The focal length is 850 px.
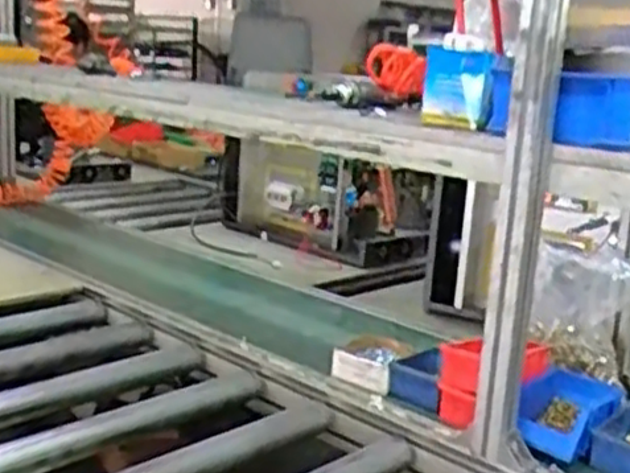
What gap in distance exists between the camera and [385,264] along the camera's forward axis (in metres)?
2.04

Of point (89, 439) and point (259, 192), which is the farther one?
point (259, 192)

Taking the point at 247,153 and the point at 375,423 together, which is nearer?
the point at 375,423

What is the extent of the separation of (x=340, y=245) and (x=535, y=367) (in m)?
0.98

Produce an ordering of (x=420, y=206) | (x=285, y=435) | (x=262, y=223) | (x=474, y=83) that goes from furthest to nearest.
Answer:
(x=262, y=223), (x=420, y=206), (x=285, y=435), (x=474, y=83)

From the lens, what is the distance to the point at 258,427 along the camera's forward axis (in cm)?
117.4

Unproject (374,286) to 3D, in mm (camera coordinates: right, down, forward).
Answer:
(140, 117, 2010)

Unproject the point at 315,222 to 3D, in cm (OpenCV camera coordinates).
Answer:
(0.0, -3.4, 207.3)

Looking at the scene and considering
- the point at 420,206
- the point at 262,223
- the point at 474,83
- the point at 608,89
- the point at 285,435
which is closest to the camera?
the point at 608,89

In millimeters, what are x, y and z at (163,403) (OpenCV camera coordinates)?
(-221, 243, 1247)

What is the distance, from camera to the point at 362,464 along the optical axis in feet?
3.58

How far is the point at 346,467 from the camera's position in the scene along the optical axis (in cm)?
108.2

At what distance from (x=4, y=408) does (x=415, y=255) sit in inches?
43.17

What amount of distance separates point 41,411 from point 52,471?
172 mm

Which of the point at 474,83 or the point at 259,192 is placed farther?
the point at 259,192

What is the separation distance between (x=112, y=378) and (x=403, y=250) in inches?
34.99

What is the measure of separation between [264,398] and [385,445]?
11.69 inches

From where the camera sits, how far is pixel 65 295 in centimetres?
162.7

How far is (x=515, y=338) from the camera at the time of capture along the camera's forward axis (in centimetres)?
102.7

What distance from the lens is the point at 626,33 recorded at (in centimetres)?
98.9

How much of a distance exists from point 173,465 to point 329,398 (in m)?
0.28

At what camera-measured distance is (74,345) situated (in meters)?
1.52

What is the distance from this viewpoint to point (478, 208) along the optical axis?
155.3cm
